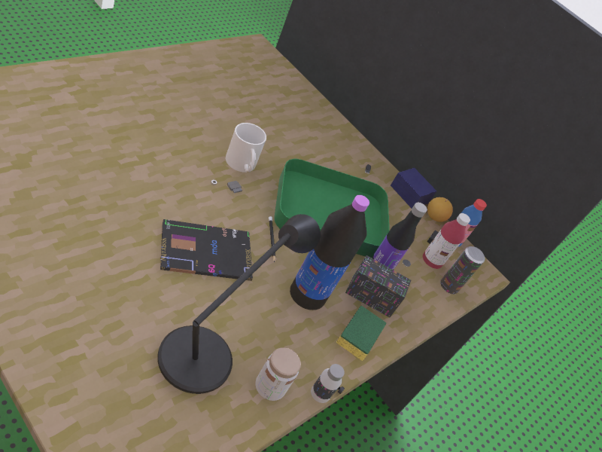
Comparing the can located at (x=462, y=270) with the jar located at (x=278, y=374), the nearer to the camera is the jar.
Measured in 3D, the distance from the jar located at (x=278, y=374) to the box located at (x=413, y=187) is 0.79 m.
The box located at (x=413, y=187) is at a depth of 1.77 m.
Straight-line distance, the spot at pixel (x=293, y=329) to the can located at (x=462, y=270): 0.46 m.
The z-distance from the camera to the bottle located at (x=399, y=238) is 1.46 m.
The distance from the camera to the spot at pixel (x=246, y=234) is 1.50 m.
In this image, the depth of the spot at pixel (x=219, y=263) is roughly 1.41 m.
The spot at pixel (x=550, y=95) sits 1.60 m from the camera.
